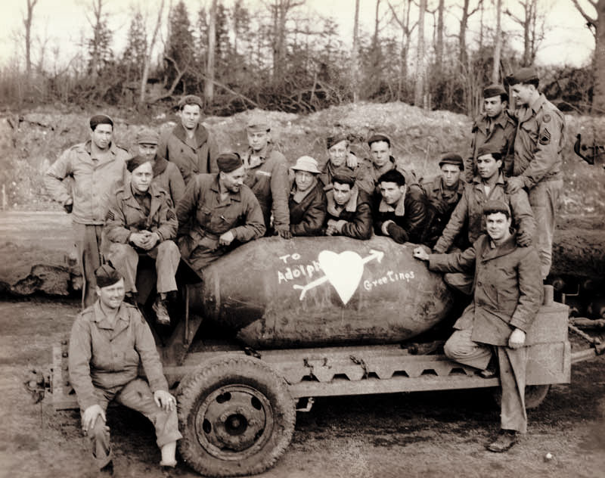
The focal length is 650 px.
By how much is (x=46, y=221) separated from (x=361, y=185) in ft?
36.1

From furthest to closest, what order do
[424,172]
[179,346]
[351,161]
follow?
1. [424,172]
2. [351,161]
3. [179,346]

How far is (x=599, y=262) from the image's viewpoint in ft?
36.5

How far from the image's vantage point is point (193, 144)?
7090mm

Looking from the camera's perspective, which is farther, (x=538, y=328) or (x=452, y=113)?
(x=452, y=113)

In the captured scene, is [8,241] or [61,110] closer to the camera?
[8,241]

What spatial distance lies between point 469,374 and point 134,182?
334 centimetres

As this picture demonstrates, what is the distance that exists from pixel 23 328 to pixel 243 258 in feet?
15.2

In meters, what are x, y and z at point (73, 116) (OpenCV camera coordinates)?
(-7.22, -3.85, 20.56)

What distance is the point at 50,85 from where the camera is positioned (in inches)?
880

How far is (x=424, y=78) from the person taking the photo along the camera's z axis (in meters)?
22.6

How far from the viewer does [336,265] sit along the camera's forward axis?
18.9ft

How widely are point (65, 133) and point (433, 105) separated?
40.5 ft

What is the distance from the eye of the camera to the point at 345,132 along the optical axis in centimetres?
1916

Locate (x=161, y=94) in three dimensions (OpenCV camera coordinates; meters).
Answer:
(-5.00, -5.11, 23.12)

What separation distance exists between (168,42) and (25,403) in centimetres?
1952

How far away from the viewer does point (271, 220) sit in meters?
6.86

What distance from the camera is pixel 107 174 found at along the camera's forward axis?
7.02m

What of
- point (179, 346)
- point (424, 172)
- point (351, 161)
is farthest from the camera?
point (424, 172)

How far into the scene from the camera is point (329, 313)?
18.6 ft

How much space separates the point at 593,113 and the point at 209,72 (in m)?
12.7

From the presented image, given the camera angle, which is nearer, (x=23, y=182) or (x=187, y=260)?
(x=187, y=260)

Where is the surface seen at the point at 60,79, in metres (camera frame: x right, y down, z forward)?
(-8.31, -5.46, 22.34)
